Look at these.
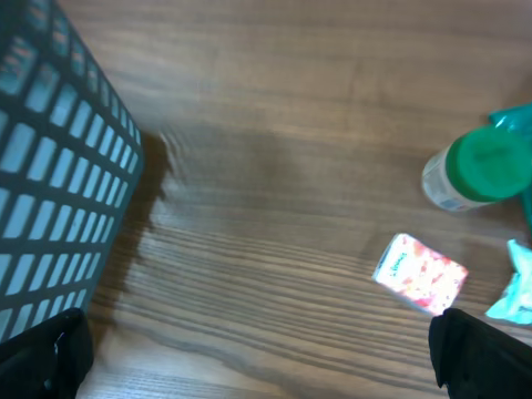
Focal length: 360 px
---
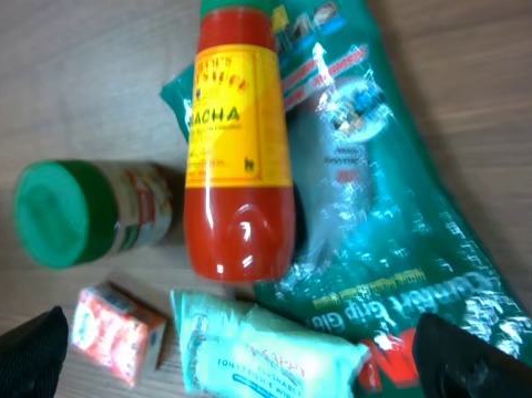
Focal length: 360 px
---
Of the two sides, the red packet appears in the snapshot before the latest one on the right.
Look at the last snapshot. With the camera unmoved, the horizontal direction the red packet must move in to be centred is right.
